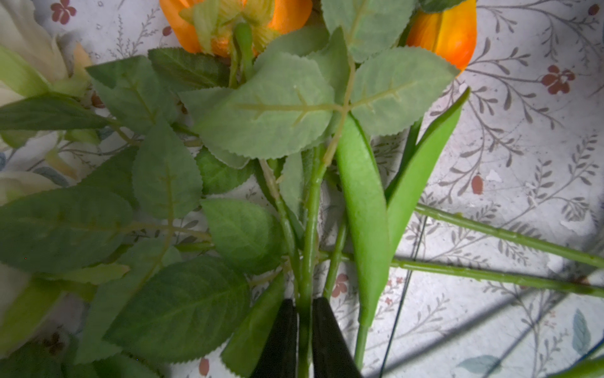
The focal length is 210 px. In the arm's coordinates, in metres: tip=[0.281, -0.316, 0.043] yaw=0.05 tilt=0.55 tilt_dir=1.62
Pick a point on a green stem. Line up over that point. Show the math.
Green stem: pixel (517, 238)
Spot straight below the gripper: (301, 308)
Offset right in the picture ≈ 0.122 m
Offset up in the picture ≈ 0.026 m
Picture right, in the arm's axes = (cos(yaw), sin(yaw)) = (cos(0.05), sin(0.05)) = (0.999, 0.050)
Picture up, in the arm's axes = (-sin(yaw), cos(yaw)) = (-0.050, 0.999)
Move = offset right × picture right + offset up × picture up = 0.122 × (0.999, 0.050) + 0.026 × (-0.050, 0.999) = (0.121, 0.032) m
Goal = tip + move = (0.281, -0.316) + (0.121, 0.032) = (0.402, -0.284) m
Distance to move = √(0.121² + 0.032²) = 0.125 m
Already lined up (within 0.02 m)? 0.125 ≥ 0.02, so no
